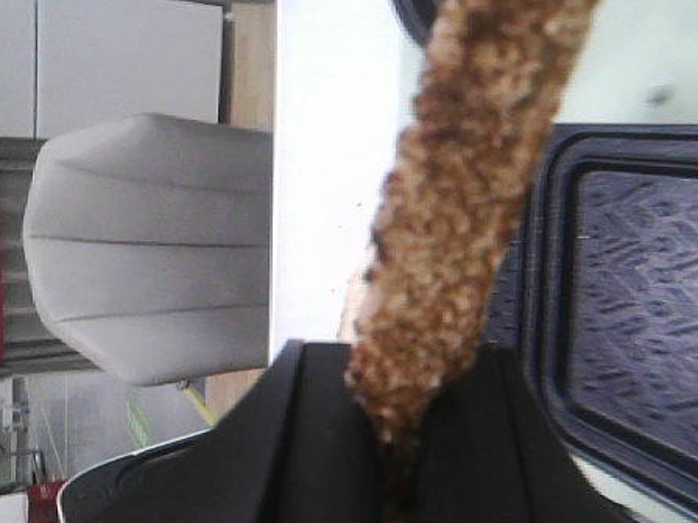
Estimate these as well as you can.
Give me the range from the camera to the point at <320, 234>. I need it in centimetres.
It's 68.9 cm away.
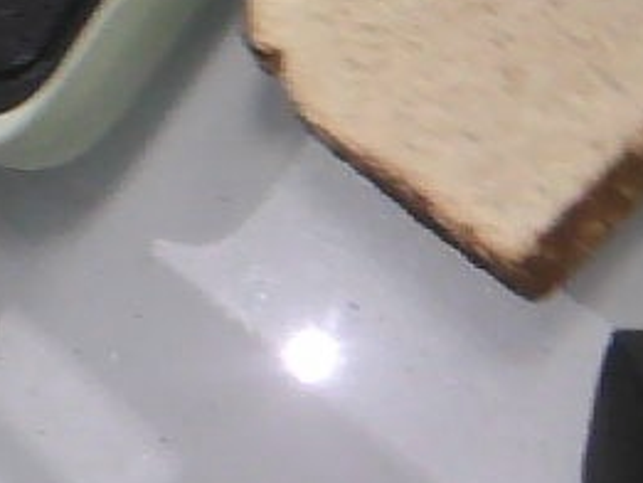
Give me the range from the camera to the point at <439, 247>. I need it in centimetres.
It's 33.2 cm away.
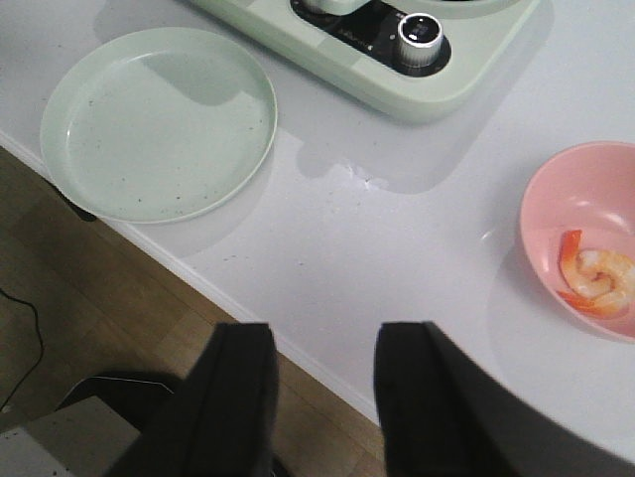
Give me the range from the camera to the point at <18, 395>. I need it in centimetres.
It's 111.9 cm away.
